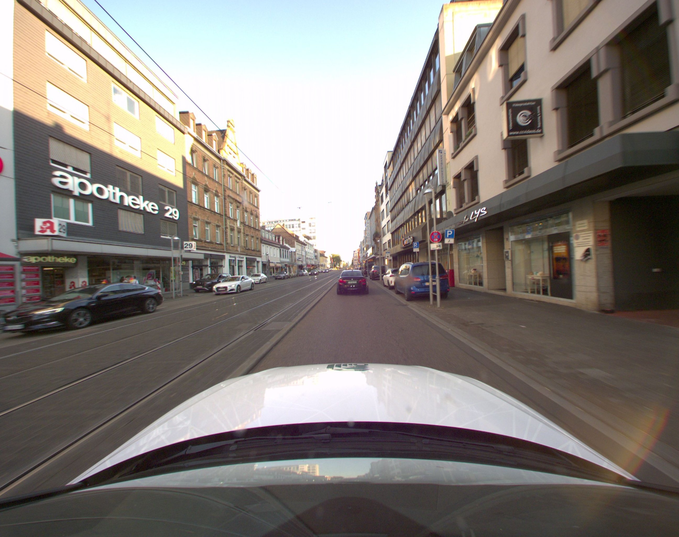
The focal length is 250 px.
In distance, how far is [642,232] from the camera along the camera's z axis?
6.84 m

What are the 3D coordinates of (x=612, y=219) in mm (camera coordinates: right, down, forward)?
(7234, -1256, 6852)

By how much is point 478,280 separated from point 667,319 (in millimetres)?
8234

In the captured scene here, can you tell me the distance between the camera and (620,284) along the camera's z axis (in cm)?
683

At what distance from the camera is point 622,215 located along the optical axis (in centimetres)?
685

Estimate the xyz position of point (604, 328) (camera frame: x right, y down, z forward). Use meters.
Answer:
(5.49, 1.28, 5.36)

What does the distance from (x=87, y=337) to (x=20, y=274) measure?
11.5 m

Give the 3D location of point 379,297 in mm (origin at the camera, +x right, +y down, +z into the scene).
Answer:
(1845, 1555, 13226)

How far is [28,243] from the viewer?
1271cm

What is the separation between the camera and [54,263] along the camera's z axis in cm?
1418

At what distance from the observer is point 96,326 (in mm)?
8629

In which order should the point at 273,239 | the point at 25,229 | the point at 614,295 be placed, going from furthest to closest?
the point at 273,239 > the point at 25,229 > the point at 614,295

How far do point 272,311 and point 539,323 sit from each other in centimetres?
804

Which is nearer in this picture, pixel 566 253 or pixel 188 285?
pixel 566 253

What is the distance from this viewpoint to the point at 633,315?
20.5 ft

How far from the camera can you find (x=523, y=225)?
10.4 m

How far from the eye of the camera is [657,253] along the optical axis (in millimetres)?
6843

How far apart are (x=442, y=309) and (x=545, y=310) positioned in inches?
112

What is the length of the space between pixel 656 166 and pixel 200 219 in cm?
3210

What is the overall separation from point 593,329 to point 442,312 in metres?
3.61

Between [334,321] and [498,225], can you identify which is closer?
[334,321]

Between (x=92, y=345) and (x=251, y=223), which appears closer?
(x=92, y=345)

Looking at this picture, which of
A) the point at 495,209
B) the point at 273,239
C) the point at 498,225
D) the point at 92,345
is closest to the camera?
the point at 92,345
